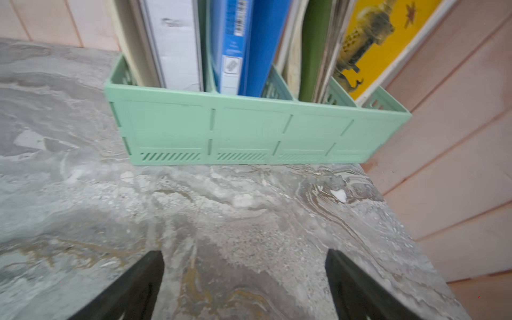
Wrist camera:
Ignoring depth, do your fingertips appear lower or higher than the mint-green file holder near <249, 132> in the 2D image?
Lower.
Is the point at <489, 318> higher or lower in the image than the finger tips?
Lower.
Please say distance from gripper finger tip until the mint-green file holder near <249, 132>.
11.9 cm.
